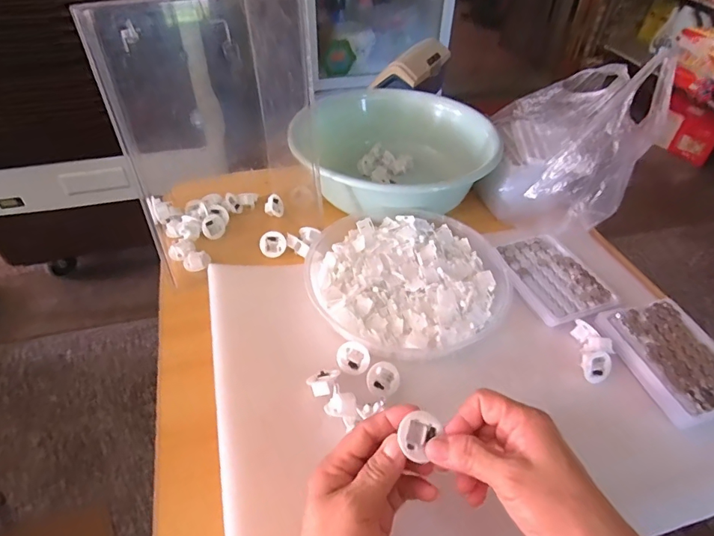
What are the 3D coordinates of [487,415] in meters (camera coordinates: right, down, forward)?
(0.090, 0.101, 0.310)

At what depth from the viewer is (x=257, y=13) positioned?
1.721ft

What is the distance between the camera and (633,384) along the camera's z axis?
0.453m

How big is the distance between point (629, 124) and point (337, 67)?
1.545 metres

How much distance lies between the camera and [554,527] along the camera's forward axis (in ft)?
0.840

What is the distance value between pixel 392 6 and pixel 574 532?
2221 mm

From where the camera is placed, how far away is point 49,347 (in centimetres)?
132.7

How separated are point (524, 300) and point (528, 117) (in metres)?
0.316

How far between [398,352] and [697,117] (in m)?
2.532

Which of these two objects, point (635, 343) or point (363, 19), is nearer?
point (635, 343)

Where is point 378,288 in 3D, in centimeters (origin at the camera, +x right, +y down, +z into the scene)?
(2.4, 2.3, 50.3)

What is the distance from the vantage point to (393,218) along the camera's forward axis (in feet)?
1.954

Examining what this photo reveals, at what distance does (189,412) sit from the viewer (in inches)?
16.87

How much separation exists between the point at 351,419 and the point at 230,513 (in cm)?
11.8

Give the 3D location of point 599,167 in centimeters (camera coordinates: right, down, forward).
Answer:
(28.2, -11.7, 52.4)

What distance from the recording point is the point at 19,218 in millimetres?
1266

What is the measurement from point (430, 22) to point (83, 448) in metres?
2.013

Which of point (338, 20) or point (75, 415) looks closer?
point (75, 415)

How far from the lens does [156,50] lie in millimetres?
522

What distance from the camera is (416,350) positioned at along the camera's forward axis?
0.447 meters

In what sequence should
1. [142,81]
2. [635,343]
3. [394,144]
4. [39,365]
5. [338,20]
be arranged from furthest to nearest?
[338,20]
[39,365]
[394,144]
[142,81]
[635,343]

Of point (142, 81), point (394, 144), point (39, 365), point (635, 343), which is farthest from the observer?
point (39, 365)

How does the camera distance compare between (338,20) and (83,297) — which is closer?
(83,297)
